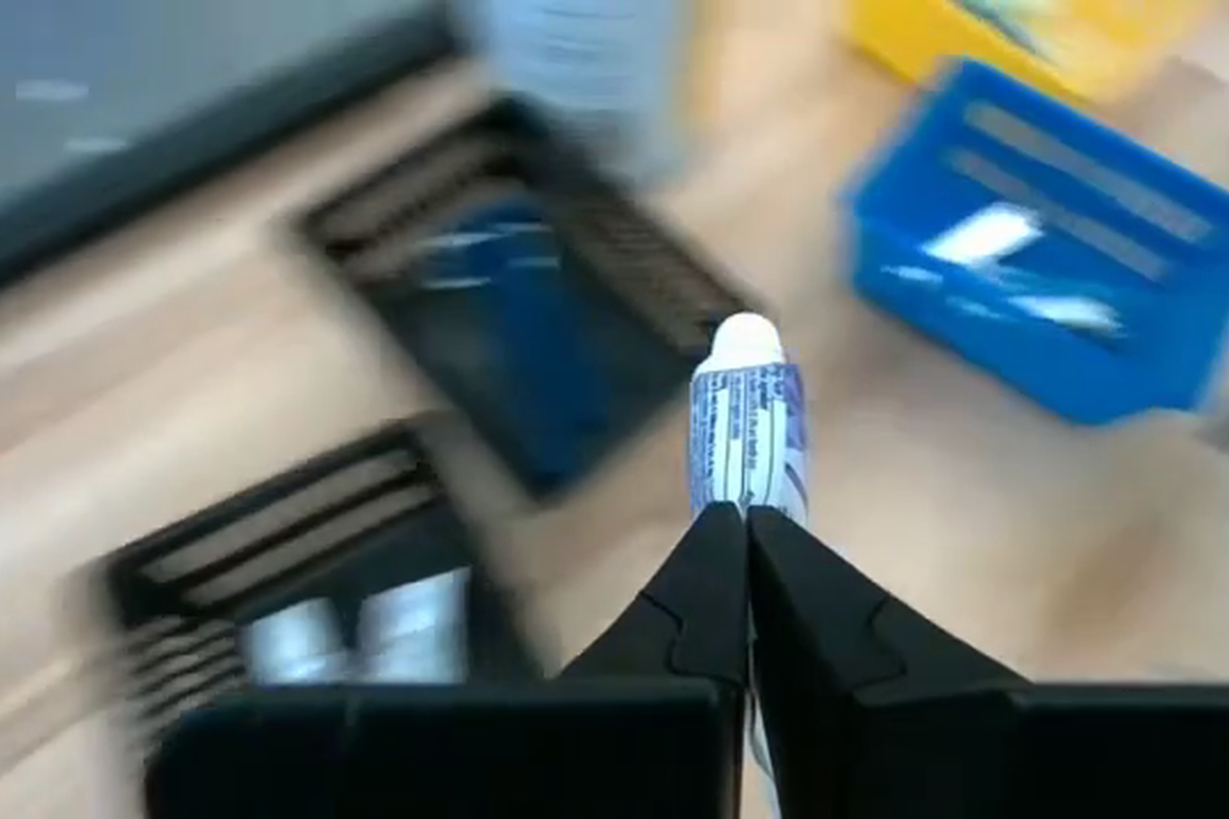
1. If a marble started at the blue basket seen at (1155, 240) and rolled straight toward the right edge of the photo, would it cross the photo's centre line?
No
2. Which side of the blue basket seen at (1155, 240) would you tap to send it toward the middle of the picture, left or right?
Right
